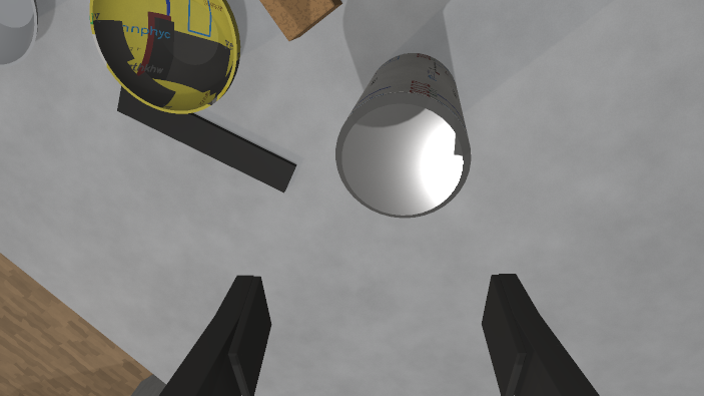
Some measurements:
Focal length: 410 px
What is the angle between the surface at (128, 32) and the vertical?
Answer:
46 degrees
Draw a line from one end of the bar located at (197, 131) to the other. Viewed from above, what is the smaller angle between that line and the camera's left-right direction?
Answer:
25 degrees
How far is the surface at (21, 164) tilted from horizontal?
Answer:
0 degrees
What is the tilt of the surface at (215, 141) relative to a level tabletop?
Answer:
0 degrees
